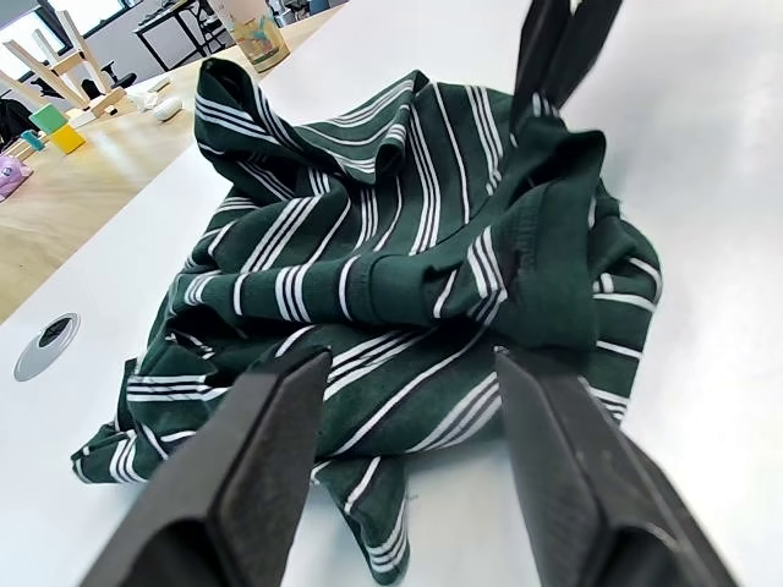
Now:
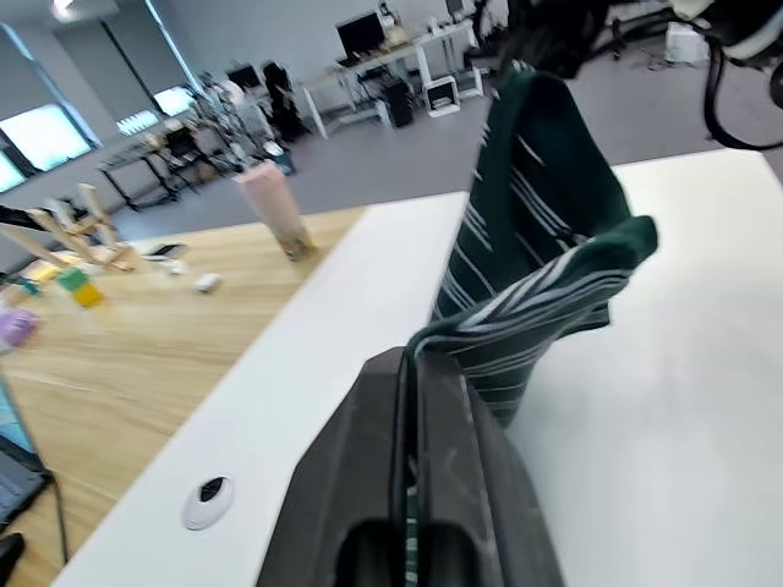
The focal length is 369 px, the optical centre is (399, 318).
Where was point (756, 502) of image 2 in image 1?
out of view
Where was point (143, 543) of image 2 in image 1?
out of view
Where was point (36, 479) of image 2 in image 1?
out of view
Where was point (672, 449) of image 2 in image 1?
out of view
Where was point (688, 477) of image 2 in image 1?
out of view
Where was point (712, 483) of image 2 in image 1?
out of view
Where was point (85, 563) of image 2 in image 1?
out of view
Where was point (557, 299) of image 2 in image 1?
moved
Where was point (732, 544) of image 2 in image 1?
out of view
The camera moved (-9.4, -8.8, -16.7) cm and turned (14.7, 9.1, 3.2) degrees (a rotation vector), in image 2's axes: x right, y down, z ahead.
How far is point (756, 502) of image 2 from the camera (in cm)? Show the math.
Same point in image 1: out of view, so can't triangulate
Estimated depth ≈ 25.0 cm
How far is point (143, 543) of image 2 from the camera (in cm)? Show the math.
Same point in image 1: out of view, so can't triangulate
Estimated depth ≈ 37.0 cm
